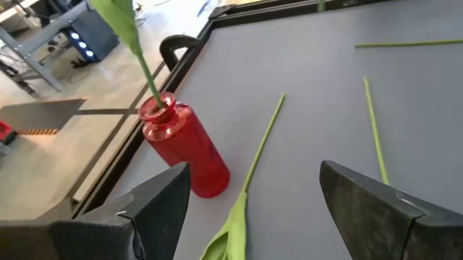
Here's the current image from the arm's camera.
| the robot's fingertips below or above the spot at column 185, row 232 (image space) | above |
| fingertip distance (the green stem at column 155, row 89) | 0.132 metres |
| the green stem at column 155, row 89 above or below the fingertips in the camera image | above |
